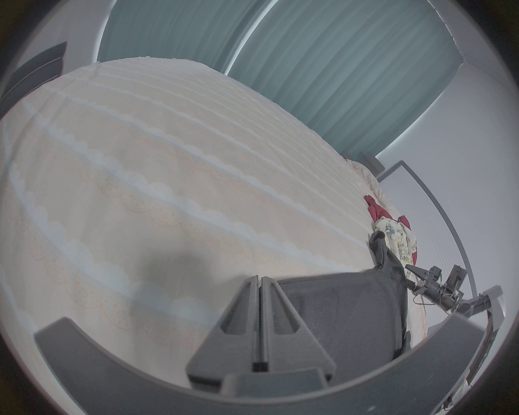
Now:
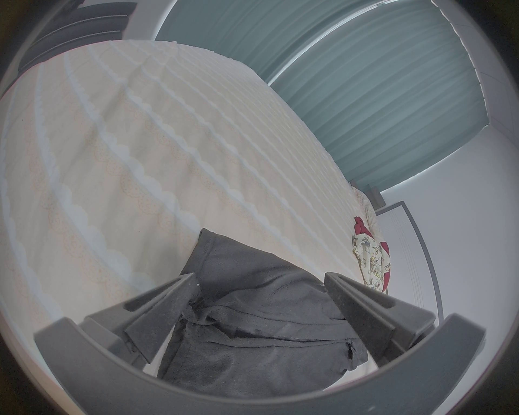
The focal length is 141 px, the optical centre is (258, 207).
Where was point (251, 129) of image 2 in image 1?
[200, 133]
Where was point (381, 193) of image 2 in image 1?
[376, 157]
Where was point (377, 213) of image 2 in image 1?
[379, 180]
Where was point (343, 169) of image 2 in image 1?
[332, 143]
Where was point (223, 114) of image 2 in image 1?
[145, 126]
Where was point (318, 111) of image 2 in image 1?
[289, 88]
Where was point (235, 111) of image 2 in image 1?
[170, 114]
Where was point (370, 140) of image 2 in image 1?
[352, 105]
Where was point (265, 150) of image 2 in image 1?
[232, 160]
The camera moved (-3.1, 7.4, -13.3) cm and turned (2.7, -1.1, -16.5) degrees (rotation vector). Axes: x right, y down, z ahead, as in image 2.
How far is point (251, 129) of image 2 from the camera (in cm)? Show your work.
Same point in image 1: (200, 133)
Lens distortion: too large to triangulate
Depth ≈ 32.7 cm
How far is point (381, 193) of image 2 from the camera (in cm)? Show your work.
Same point in image 1: (376, 157)
Lens distortion: too large to triangulate
Depth ≈ 144.3 cm
